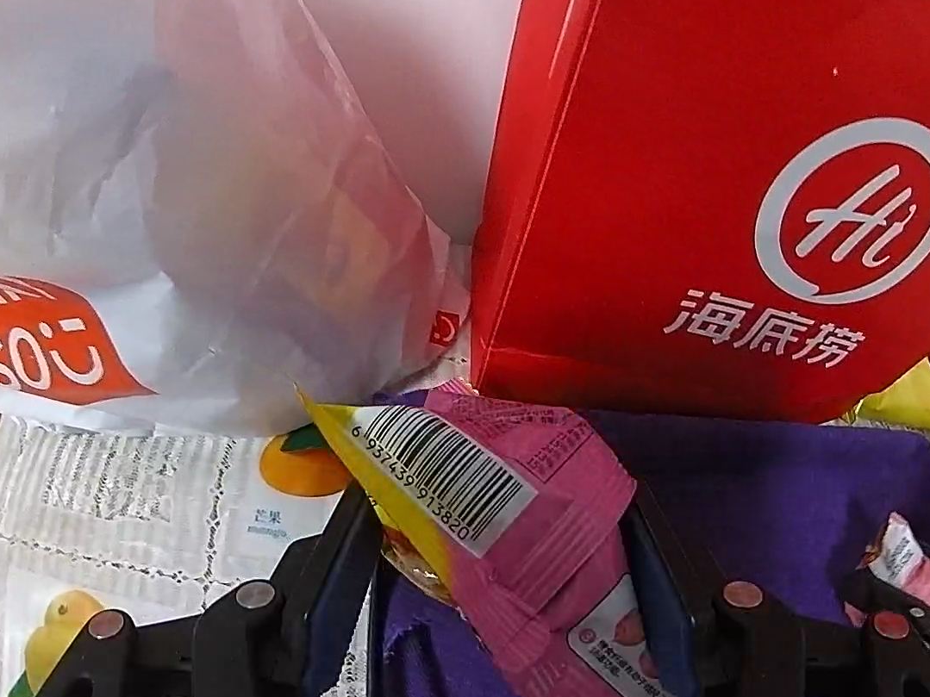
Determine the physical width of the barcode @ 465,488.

15 mm

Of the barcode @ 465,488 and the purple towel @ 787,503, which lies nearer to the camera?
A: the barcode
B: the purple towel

A

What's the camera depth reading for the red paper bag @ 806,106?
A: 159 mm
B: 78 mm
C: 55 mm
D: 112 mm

D

